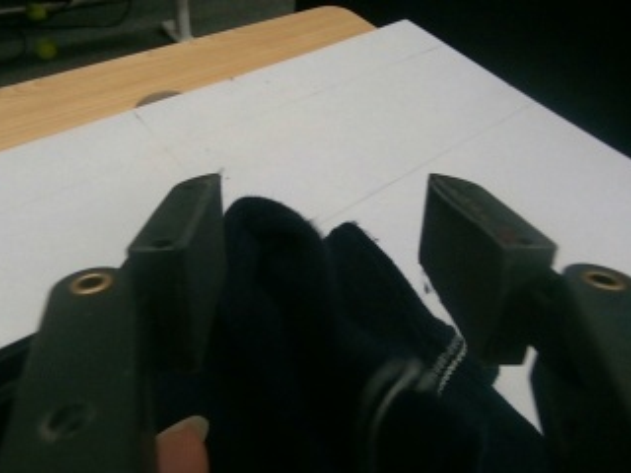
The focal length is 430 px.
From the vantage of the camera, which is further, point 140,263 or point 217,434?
point 217,434

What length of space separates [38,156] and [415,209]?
0.761ft

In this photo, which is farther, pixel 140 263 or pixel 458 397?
pixel 458 397

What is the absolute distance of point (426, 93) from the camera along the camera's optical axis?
351 mm

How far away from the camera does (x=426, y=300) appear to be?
22.5 centimetres

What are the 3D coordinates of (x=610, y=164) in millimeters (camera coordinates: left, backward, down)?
(-218, -322, -53)

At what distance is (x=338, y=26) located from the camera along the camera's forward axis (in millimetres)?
444

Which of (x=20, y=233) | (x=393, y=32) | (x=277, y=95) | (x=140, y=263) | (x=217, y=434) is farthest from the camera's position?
(x=393, y=32)

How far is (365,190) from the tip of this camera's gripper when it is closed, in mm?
169

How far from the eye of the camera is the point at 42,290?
19.9 centimetres

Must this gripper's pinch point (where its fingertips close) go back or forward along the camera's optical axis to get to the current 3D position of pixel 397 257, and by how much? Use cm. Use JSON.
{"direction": "forward", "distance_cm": 13.4}

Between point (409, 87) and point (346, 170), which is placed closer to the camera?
point (346, 170)

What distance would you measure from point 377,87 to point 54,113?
0.810 ft

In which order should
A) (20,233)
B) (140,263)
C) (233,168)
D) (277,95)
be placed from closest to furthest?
(140,263) < (20,233) < (233,168) < (277,95)

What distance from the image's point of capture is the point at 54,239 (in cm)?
21.8

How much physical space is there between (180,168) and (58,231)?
0.254 ft

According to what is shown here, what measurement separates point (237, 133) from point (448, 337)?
18.8cm

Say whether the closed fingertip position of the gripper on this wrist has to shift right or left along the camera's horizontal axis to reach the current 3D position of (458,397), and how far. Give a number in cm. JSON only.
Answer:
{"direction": "right", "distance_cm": 5.9}

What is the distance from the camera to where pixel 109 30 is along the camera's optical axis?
5.268ft

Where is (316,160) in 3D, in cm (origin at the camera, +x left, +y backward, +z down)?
(0.0, -28.3, -5.0)

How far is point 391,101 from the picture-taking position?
1.108 ft

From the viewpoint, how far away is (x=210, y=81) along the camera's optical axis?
0.35 metres

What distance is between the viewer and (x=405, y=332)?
193 mm

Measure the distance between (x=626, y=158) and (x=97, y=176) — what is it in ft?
1.23

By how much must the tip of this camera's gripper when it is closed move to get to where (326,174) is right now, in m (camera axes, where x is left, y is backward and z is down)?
(-0.006, -0.169, -0.035)

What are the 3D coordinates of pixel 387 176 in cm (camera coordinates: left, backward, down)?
(-4.7, -28.3, -4.0)

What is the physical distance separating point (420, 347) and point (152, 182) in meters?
0.18
